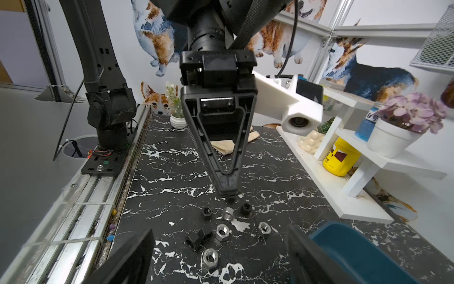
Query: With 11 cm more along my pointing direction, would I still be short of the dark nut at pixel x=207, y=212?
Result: yes
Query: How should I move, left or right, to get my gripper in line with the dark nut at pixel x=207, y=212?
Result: Left, I think.
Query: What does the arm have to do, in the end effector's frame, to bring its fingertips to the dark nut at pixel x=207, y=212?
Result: Go 2.8 cm left, 17.0 cm down and 16.6 cm forward.
